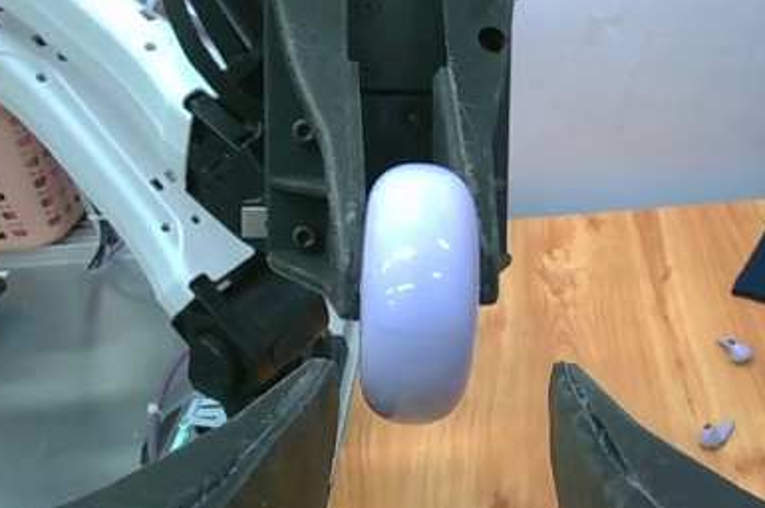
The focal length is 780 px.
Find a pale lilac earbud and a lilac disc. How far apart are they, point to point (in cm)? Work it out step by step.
Pale lilac earbud: pixel (740, 352), depth ≈ 57.4 cm
Lilac disc: pixel (422, 254), depth ≈ 13.0 cm
Offset in the image plane ≈ 21.4 cm
Depth offset = 57.4 - 13.0 = 44.4 cm
Straight-line distance = sqrt(offset in the image plane^2 + depth offset^2) = sqrt(21.4^2 + 44.4^2) = 49.3 cm
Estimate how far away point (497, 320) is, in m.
0.646
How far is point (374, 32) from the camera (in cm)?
22.0
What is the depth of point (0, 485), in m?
0.554
